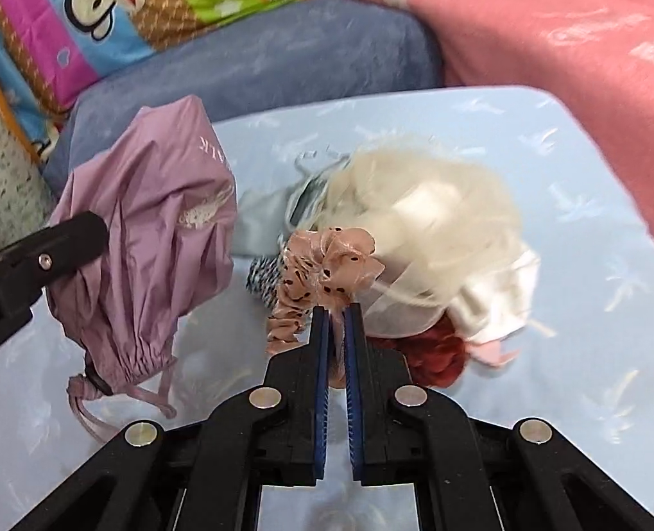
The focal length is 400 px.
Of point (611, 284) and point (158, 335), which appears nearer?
point (158, 335)

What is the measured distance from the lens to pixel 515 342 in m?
0.23

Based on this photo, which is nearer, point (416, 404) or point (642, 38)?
point (416, 404)

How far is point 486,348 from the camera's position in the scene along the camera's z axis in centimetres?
22.0

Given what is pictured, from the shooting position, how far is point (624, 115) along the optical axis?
0.33 meters

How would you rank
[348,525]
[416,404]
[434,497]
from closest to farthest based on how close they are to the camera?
[434,497]
[416,404]
[348,525]

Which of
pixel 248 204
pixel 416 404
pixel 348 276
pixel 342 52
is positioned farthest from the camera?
pixel 342 52

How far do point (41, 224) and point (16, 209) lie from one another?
0.08 m

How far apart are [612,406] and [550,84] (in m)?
0.41

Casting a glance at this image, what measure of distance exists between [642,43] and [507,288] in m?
0.47

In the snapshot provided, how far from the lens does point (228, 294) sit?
298 millimetres

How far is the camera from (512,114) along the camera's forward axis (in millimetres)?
370

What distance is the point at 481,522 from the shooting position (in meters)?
0.05

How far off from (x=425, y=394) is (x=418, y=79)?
739 mm

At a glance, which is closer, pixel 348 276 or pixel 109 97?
pixel 348 276

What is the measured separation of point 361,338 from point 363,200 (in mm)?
157

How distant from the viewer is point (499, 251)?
0.23 metres

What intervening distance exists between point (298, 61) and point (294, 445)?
2.163 ft

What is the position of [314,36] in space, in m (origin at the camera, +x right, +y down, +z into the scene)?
(-0.025, -0.423, 0.652)

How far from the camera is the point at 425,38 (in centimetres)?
64.1

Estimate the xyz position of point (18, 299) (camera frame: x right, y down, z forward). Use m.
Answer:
(-0.082, 0.012, 0.083)

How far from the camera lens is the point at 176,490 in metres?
0.07

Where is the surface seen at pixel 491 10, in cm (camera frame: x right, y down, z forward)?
(25.1, -38.3, 47.6)
